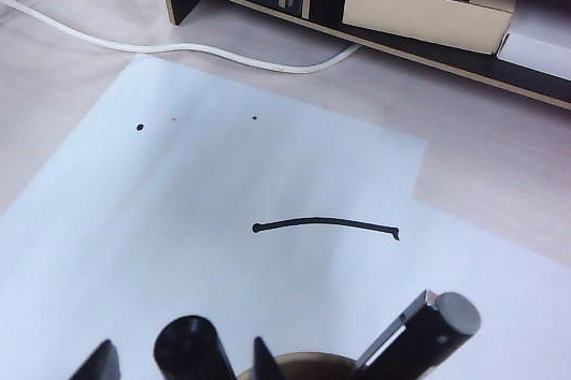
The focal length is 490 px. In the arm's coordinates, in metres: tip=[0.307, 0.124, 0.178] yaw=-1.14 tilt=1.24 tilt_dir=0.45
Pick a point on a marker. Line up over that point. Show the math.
Marker: at (196, 366)
Going straight down, the gripper lands at: (196, 369)
Gap right in the picture ~ 0.000 m
Gap up in the picture ~ 0.001 m
Picture right, in the arm's axes = (cos(yaw), sin(yaw)) = (cos(-1.14), sin(-1.14)) = (0.418, -0.909)
Picture up, in the arm's axes = (-sin(yaw), cos(yaw)) = (0.909, 0.418)
Move = gap right * picture right + gap up * picture up = 0.000 * (0.418, -0.909) + 0.001 * (0.909, 0.418) = (0.001, 0.000) m
Goal = tip + move = (0.307, 0.124) + (0.001, 0.000) = (0.308, 0.124) m
Length of the move = sqrt(0.001**2 + 0.000**2) = 0.001 m
Lined up before the move (within 0.02 m)? 0.001 < 0.02, so yes
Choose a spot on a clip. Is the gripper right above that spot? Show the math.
Clip: at (410, 315)
Going straight down, the gripper lands at: (196, 369)
Gap right in the picture ~ 0.051 m
Gap up in the picture ~ 0.014 m
Picture right, in the arm's axes = (cos(yaw), sin(yaw)) = (cos(-1.14), sin(-1.14)) = (0.418, -0.909)
Picture up, in the arm's axes = (-sin(yaw), cos(yaw)) = (0.909, 0.418)
Move = gap right * picture right + gap up * picture up = 0.051 * (0.418, -0.909) + 0.014 * (0.909, 0.418) = (0.034, -0.041) m
Goal = tip + move = (0.307, 0.124) + (0.034, -0.041) = (0.341, 0.083) m
Length of the move = sqrt(0.034**2 + (-0.041)**2) = 0.053 m
Lined up (within 0.02 m)? 0.053 >= 0.02, so no
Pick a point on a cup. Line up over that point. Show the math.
Cup: at (313, 371)
Going straight down, the gripper lands at: (196, 369)
Gap right in the picture ~ 0.030 m
Gap up in the picture ~ 0.013 m
Picture right, in the arm's axes = (cos(yaw), sin(yaw)) = (cos(-1.14), sin(-1.14)) = (0.418, -0.909)
Picture up, in the arm's axes = (-sin(yaw), cos(yaw)) = (0.909, 0.418)
Move = gap right * picture right + gap up * picture up = 0.030 * (0.418, -0.909) + 0.013 * (0.909, 0.418) = (0.024, -0.022) m
Goal = tip + move = (0.307, 0.124) + (0.024, -0.022) = (0.331, 0.102) m
Length of the move = sqrt(0.024**2 + (-0.022)**2) = 0.033 m
Lined up before the move (within 0.02 m)? 0.033 >= 0.02, so no
